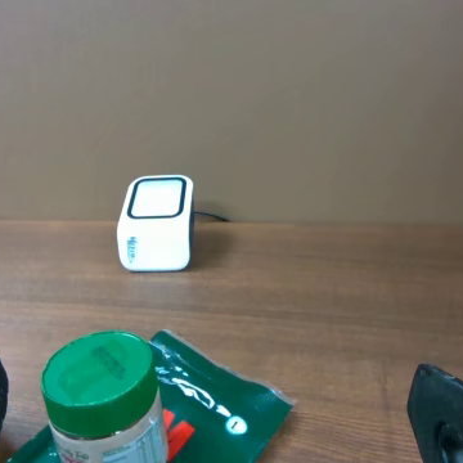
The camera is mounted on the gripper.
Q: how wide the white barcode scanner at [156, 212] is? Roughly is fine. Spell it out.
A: Nine centimetres
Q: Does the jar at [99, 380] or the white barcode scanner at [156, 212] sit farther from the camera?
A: The white barcode scanner
